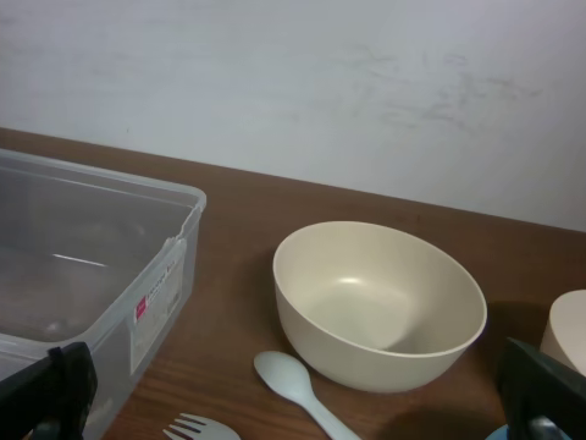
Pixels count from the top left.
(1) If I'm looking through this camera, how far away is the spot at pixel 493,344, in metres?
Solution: about 0.368m
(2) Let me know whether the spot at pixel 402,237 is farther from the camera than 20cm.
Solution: yes
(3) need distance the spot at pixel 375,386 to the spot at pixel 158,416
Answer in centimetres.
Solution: about 14.7cm
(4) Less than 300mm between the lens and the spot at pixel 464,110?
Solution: no
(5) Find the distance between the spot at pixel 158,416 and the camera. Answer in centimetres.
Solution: about 25.7cm
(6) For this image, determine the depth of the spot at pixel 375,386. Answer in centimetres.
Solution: about 27.3cm
